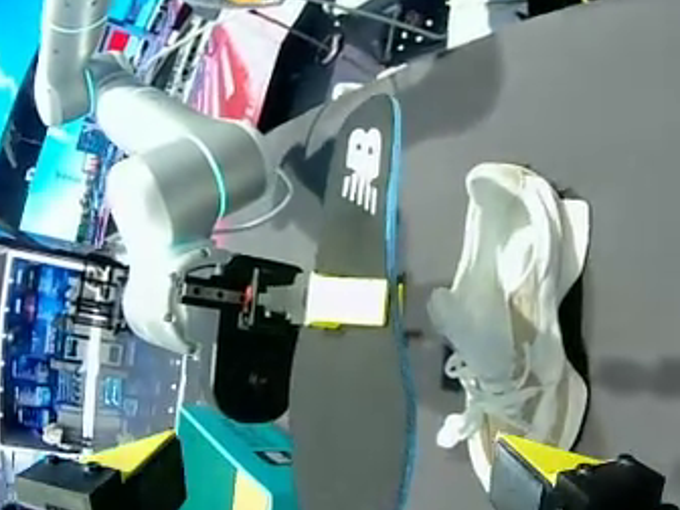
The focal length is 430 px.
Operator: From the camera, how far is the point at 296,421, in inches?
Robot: about 9.0in
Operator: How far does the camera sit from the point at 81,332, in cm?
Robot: about 525.2cm
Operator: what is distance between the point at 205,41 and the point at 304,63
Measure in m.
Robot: about 0.704m
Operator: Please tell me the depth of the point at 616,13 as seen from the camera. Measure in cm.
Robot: about 35.0cm
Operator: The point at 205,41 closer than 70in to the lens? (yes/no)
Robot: no
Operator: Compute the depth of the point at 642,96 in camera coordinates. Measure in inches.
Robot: about 12.6in
